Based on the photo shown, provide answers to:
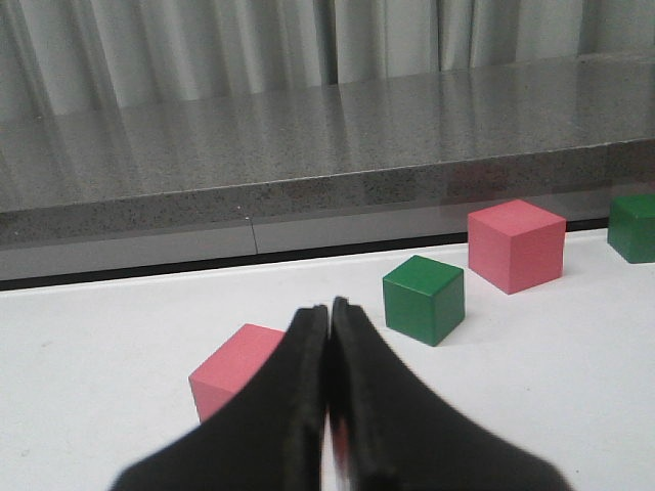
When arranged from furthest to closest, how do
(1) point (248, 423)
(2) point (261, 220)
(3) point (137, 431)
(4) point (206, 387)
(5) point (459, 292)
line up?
1. (2) point (261, 220)
2. (5) point (459, 292)
3. (3) point (137, 431)
4. (4) point (206, 387)
5. (1) point (248, 423)

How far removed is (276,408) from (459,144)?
1.705 feet

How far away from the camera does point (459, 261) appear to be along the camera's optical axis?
1.672 feet

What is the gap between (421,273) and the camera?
1.334ft

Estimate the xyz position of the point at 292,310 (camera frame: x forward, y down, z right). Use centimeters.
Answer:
(46.9, 8.0, -3.3)

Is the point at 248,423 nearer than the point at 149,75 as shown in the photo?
Yes

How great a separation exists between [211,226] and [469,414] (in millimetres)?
322

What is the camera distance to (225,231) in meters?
0.55

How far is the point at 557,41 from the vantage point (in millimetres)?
1050

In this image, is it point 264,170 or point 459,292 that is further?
point 264,170

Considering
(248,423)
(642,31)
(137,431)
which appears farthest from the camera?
(642,31)

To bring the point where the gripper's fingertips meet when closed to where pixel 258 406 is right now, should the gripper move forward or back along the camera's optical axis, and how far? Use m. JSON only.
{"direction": "back", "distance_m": 0.045}

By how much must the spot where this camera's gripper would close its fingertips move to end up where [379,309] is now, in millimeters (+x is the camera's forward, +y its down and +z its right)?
(335, 43, 46)

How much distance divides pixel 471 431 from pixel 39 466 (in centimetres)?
36.9

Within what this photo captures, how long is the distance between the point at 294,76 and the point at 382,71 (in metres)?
0.19

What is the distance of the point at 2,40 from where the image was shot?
3.409ft

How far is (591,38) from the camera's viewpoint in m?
1.06

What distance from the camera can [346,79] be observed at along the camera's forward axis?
3.490ft

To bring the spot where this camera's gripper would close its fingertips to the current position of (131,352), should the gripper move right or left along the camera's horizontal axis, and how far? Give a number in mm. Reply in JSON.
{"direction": "left", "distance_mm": 169}

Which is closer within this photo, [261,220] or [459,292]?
[459,292]

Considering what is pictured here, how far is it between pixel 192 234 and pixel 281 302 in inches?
5.36

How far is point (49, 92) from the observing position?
1.05 metres

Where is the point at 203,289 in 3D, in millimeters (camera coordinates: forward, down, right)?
(520, 67, -128)

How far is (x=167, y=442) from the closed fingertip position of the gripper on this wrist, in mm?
275

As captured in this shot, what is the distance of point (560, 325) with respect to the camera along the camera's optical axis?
1.322 feet

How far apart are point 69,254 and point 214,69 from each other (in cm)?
64.0

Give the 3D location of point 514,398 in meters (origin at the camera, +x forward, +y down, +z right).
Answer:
(0.342, 0.117, 0.125)
